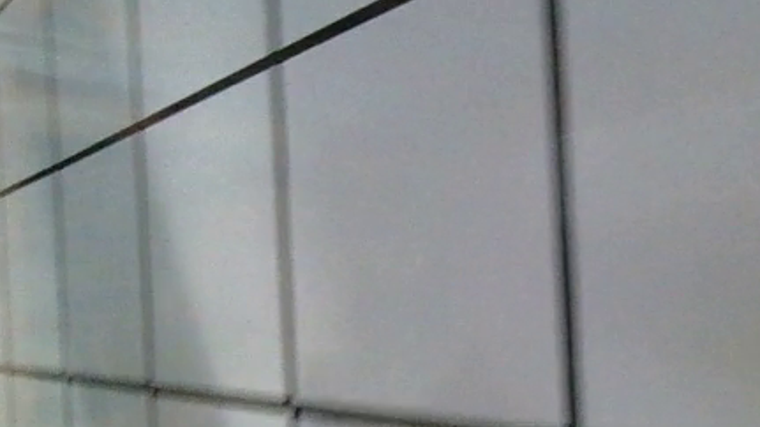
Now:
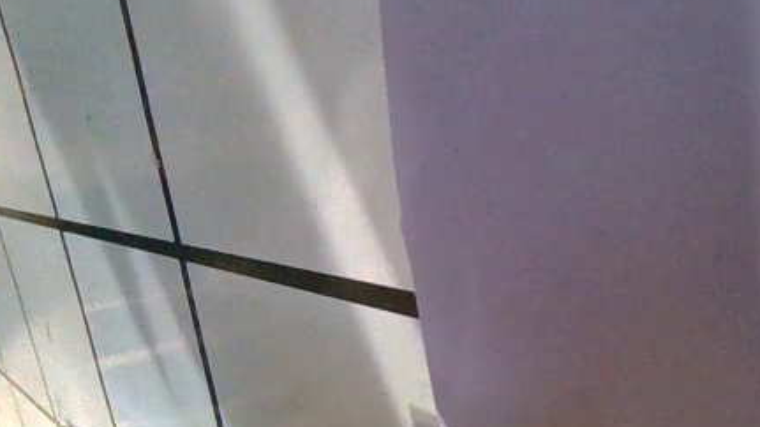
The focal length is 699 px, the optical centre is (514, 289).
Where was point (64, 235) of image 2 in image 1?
out of view
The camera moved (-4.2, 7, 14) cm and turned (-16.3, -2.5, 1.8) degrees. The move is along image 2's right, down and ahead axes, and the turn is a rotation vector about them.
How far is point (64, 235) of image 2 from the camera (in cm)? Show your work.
In image 1: out of view, so can't triangulate
Depth by eye ≈ 22.6 cm
